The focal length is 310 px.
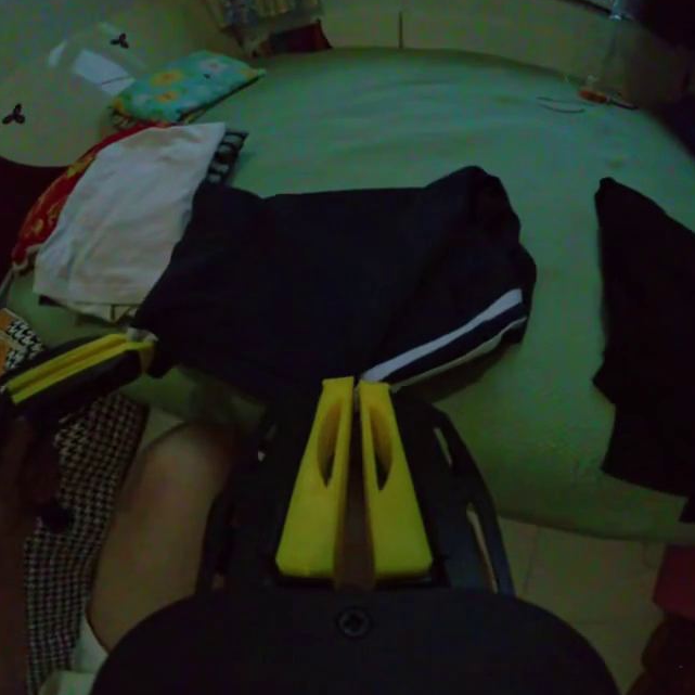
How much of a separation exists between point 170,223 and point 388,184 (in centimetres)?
39.0

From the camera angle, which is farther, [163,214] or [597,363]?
[163,214]

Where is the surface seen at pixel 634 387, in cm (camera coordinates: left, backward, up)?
(-34.2, -26.5, -3.3)

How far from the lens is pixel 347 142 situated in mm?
608

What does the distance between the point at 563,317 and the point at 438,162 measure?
0.38 meters

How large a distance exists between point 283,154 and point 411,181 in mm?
322

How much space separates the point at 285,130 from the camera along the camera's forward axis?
70.5 centimetres

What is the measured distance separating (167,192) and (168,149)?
0.15 meters

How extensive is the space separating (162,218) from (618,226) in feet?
2.54

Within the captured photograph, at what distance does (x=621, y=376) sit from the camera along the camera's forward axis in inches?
11.04

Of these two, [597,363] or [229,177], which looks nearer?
[597,363]

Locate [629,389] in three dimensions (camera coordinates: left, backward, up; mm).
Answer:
(-336, -269, -37)

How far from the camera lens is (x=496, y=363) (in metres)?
0.33

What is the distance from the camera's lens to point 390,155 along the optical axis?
0.55 metres

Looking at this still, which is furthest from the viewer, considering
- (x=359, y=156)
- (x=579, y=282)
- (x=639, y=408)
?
(x=359, y=156)

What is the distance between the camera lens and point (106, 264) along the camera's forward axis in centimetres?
46.3

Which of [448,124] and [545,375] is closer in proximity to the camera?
[545,375]

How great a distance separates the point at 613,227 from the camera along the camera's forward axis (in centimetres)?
36.7

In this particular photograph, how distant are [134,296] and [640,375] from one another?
759 mm

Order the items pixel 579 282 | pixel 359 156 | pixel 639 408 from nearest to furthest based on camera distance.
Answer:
1. pixel 639 408
2. pixel 579 282
3. pixel 359 156

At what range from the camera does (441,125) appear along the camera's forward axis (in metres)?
0.60

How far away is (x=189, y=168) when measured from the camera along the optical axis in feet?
1.71

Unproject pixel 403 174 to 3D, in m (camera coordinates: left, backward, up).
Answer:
(-0.098, -0.517, 0.321)
